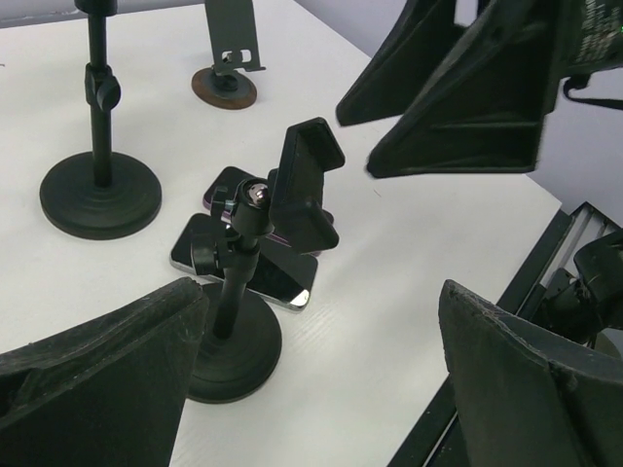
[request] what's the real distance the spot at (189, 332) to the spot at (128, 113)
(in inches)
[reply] 19.0 in
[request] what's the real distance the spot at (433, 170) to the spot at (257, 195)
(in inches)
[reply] 3.8 in
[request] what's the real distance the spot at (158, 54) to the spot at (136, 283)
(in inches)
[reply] 15.4 in
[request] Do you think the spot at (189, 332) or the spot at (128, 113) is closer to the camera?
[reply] The spot at (189, 332)
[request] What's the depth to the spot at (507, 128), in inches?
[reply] 7.7 in
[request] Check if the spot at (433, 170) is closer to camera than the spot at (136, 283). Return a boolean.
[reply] True
